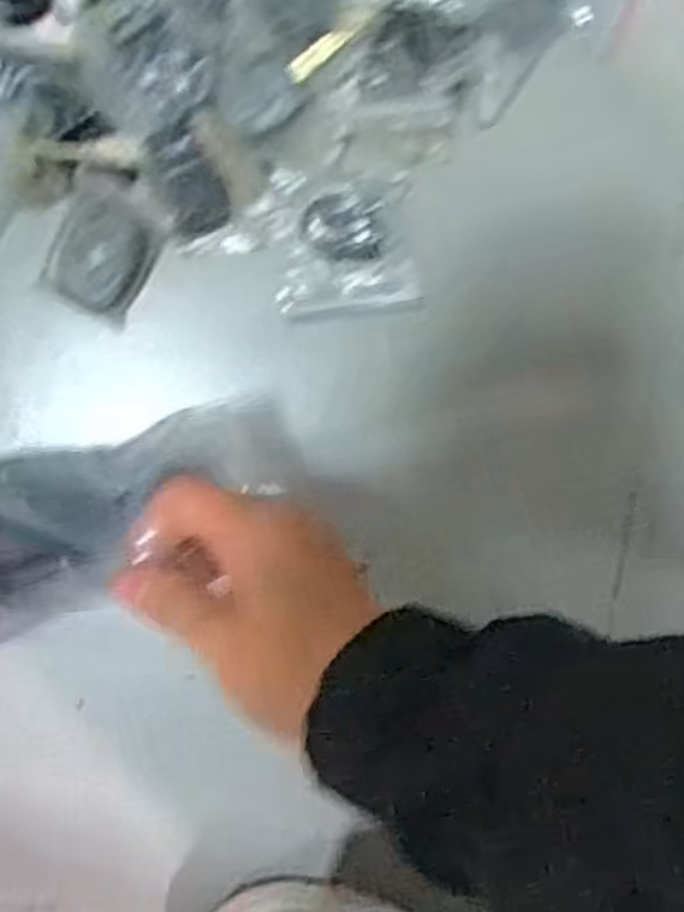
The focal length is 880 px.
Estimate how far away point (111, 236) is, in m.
0.418
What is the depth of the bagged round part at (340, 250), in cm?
43.3
